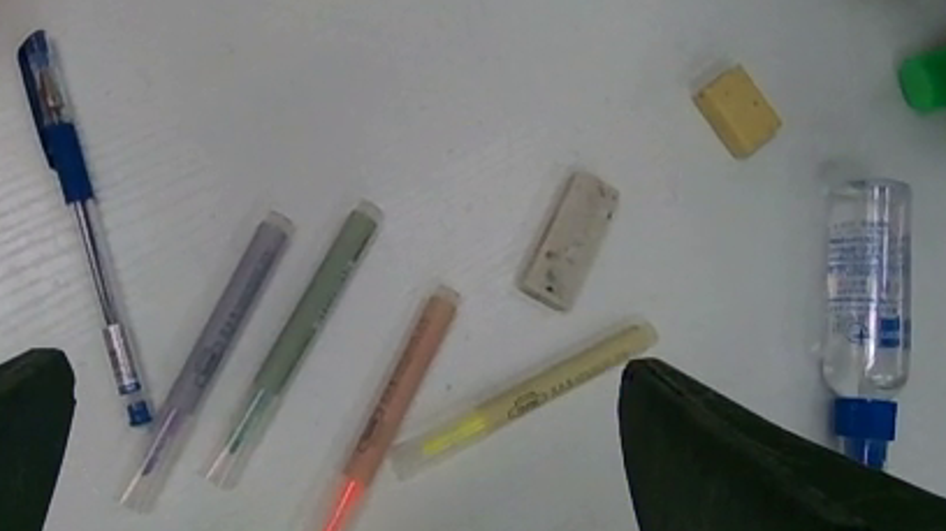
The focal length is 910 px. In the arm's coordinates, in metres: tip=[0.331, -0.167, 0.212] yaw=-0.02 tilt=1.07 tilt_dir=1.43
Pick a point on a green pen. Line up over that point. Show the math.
Green pen: pixel (277, 372)
Spot straight below the gripper: (247, 403)
Error right in the picture ≈ 0.010 m
Error up in the picture ≈ 0.011 m
Picture right, in the arm's axes = (cos(yaw), sin(yaw)) = (cos(-0.02), sin(-0.02)) = (1.000, -0.020)
Picture up, in the arm's axes = (-sin(yaw), cos(yaw)) = (0.020, 1.000)
Move = error right * picture right + error up * picture up = 0.010 * (1.000, -0.020) + 0.011 * (0.020, 1.000) = (0.010, 0.011) m
New position = tip + move = (0.331, -0.167) + (0.010, 0.011) = (0.341, -0.156) m
Length of the move = sqrt(0.010^2 + 0.011^2) = 0.015 m
Already lined up (within 0.02 m)? 0.015 < 0.02, so yes
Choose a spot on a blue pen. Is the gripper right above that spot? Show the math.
Blue pen: pixel (35, 56)
Spot straight below the gripper: (247, 403)
Error right in the picture ≈ -0.082 m
Error up in the picture ≈ 0.124 m
Picture right, in the arm's axes = (cos(yaw), sin(yaw)) = (cos(-0.02), sin(-0.02)) = (1.000, -0.020)
Picture up, in the arm's axes = (-sin(yaw), cos(yaw)) = (0.020, 1.000)
Move = error right * picture right + error up * picture up = -0.082 * (1.000, -0.020) + 0.124 * (0.020, 1.000) = (-0.080, 0.126) m
New position = tip + move = (0.331, -0.167) + (-0.080, 0.126) = (0.251, -0.041) m
Length of the move = sqrt((-0.080)^2 + 0.126^2) = 0.149 m
Lined up (within 0.02 m)? 0.149 >= 0.02, so no
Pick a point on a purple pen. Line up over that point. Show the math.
Purple pen: pixel (272, 237)
Spot straight below the gripper: (247, 403)
Error right in the picture ≈ 0.007 m
Error up in the picture ≈ 0.061 m
Picture right, in the arm's axes = (cos(yaw), sin(yaw)) = (cos(-0.02), sin(-0.02)) = (1.000, -0.020)
Picture up, in the arm's axes = (-sin(yaw), cos(yaw)) = (0.020, 1.000)
Move = error right * picture right + error up * picture up = 0.007 * (1.000, -0.020) + 0.061 * (0.020, 1.000) = (0.008, 0.061) m
New position = tip + move = (0.331, -0.167) + (0.008, 0.061) = (0.339, -0.106) m
Length of the move = sqrt(0.008^2 + 0.061^2) = 0.062 m
Already lined up (within 0.02 m)? 0.062 >= 0.02, so no
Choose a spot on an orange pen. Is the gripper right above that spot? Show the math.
Orange pen: pixel (437, 314)
Spot straight below the gripper: (247, 403)
Error right in the picture ≈ 0.070 m
Error up in the picture ≈ 0.034 m
Picture right, in the arm's axes = (cos(yaw), sin(yaw)) = (cos(-0.02), sin(-0.02)) = (1.000, -0.020)
Picture up, in the arm's axes = (-sin(yaw), cos(yaw)) = (0.020, 1.000)
Move = error right * picture right + error up * picture up = 0.070 * (1.000, -0.020) + 0.034 * (0.020, 1.000) = (0.071, 0.033) m
New position = tip + move = (0.331, -0.167) + (0.071, 0.033) = (0.402, -0.134) m
Length of the move = sqrt(0.071^2 + 0.033^2) = 0.078 m
Lined up (within 0.02 m)? 0.078 >= 0.02, so no
